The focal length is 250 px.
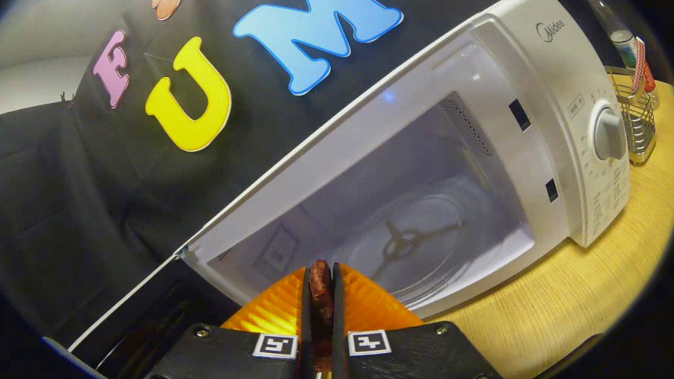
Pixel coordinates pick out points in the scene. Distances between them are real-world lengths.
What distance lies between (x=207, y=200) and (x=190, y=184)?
0.072 meters

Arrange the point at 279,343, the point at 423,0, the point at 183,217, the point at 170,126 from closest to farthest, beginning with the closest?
the point at 279,343, the point at 423,0, the point at 170,126, the point at 183,217

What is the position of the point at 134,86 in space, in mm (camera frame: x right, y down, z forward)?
(-666, -373, 551)

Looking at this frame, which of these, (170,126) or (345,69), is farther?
(170,126)

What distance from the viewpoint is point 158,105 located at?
0.559m

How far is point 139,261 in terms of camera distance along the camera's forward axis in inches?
25.27

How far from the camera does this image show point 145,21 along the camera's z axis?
0.472 metres

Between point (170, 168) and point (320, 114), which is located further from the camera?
point (170, 168)

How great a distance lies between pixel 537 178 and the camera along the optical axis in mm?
153

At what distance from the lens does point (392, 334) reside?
69mm

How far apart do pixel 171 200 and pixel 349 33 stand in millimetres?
717

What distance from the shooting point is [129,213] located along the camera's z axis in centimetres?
67.3

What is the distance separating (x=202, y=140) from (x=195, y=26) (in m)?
0.396

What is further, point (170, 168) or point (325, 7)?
point (170, 168)

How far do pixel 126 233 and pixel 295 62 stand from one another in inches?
33.92

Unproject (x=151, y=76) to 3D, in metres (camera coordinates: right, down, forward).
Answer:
(-0.572, -0.387, 0.535)

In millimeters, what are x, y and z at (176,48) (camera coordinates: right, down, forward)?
(-464, -460, 499)

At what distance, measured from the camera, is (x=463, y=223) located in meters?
0.286

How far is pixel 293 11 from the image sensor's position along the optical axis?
435 mm

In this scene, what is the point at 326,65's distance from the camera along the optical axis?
18.73 inches

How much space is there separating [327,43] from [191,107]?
15.64 inches

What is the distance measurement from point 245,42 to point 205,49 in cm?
12.6

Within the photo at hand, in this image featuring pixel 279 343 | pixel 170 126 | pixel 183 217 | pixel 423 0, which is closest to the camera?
pixel 279 343
